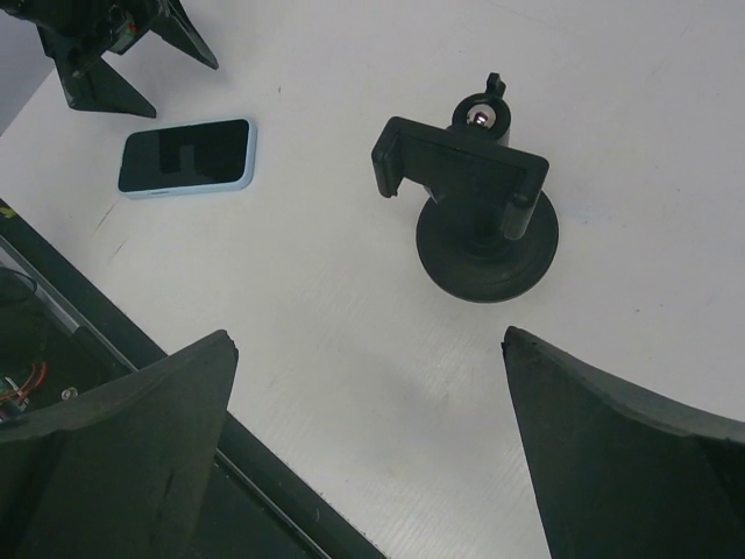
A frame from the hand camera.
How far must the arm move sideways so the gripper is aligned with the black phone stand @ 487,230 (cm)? right 8.7cm
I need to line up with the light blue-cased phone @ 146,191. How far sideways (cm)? left 23.0cm
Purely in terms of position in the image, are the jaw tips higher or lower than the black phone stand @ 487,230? lower
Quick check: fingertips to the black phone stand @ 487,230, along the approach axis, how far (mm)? 169mm
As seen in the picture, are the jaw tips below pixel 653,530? no
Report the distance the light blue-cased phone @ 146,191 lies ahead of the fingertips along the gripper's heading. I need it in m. 0.283m
